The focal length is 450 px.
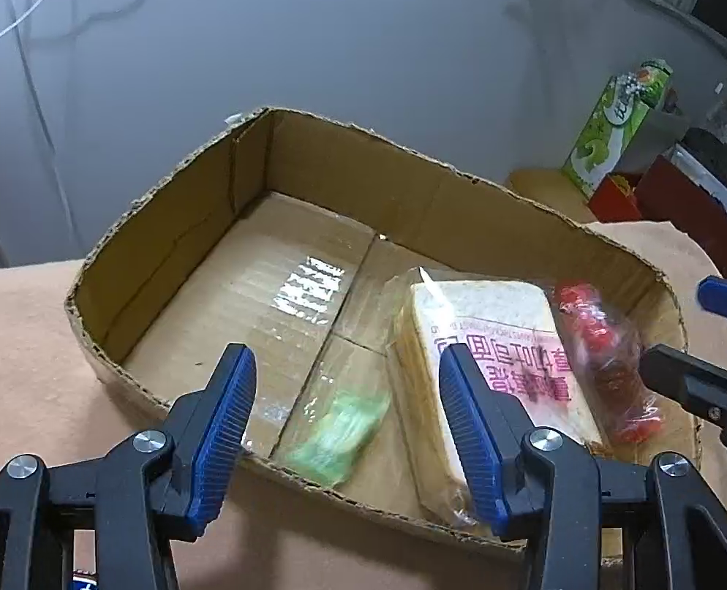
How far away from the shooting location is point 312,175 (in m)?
0.256

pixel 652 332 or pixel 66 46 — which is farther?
pixel 66 46

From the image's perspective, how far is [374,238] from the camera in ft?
0.874

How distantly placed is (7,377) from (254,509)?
0.130m

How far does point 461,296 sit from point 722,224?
2.366 ft

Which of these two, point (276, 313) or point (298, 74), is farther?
point (298, 74)

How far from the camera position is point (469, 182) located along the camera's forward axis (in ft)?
0.756

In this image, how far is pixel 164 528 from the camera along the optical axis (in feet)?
0.218

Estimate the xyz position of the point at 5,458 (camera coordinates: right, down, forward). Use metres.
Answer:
(-0.153, 0.078, 0.141)

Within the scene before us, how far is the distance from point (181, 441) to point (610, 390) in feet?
0.638

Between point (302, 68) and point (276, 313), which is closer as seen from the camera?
point (276, 313)

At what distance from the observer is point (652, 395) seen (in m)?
0.197

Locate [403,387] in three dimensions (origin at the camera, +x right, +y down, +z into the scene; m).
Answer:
(0.018, 0.043, 0.206)

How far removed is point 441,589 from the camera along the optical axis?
0.160 metres

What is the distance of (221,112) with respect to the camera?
0.563 meters

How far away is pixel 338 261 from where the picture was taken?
0.813 ft

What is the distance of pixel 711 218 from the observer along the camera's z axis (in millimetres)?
614

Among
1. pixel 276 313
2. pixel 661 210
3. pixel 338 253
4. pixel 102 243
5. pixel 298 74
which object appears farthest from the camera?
pixel 661 210

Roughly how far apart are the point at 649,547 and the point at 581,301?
16.7cm

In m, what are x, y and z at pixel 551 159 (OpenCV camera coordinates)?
(0.397, -0.274, 0.856)

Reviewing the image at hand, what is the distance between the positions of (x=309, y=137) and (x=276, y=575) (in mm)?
218

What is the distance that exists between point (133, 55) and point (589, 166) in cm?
83.9

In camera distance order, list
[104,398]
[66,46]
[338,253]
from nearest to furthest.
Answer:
[104,398] → [338,253] → [66,46]
